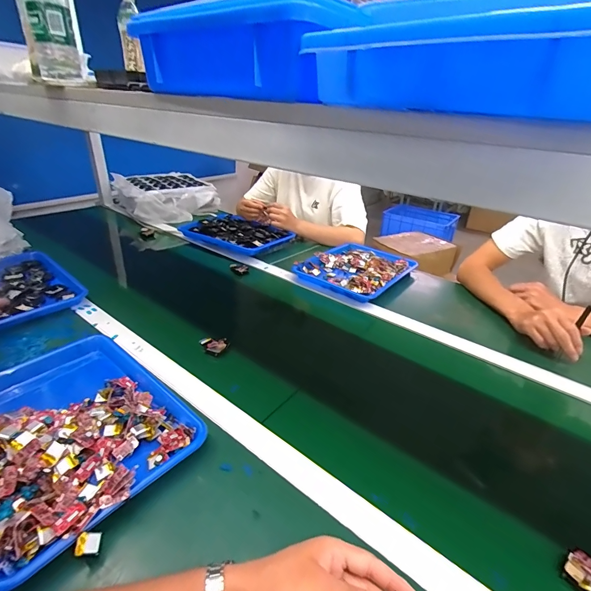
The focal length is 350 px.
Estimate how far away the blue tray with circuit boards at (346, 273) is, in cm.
100.2
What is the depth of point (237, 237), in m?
1.149
